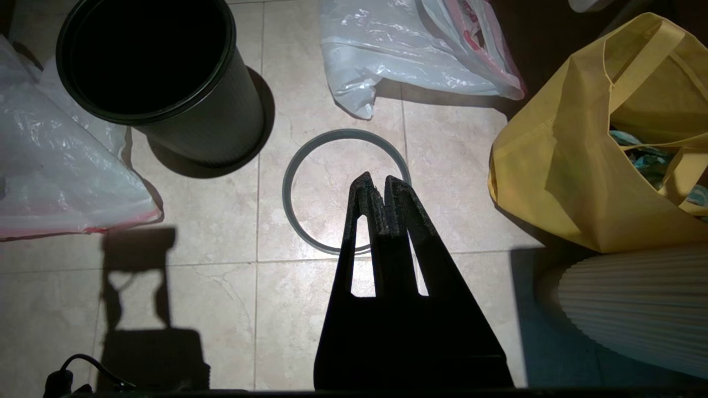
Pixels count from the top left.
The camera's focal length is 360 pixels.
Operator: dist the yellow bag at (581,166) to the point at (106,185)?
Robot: About 801mm
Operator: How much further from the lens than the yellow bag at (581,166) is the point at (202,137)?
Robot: About 83mm
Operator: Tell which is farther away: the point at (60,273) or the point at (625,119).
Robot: The point at (60,273)
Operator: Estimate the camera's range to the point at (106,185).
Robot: About 659mm
